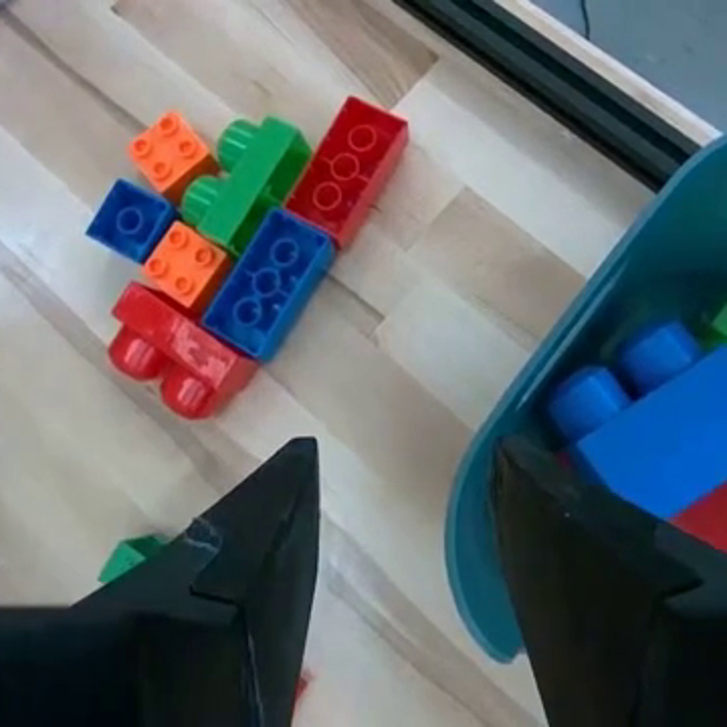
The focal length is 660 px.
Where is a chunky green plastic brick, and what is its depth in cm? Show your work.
Pixel: (263, 152)
Edges: (206, 236), (282, 122)
Size in the image = sqrt((282 - 206)^2 + (236 - 122)^2) = 137 px
True size ≈ 6.3 cm
Depth = focal length * true size / size in the image = 660 * 6.3 / 137 = 30.4 cm
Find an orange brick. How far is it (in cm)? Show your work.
Pixel: (168, 152)
Edges: (148, 178), (197, 137)
Size in the image = sqrt((197 - 148)^2 + (178 - 137)^2) = 64 px
True size ≈ 3.1 cm
Depth = focal length * true size / size in the image = 660 * 3.1 / 64 = 32.0 cm
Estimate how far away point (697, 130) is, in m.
0.30
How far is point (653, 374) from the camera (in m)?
0.23
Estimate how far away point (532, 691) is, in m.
0.28
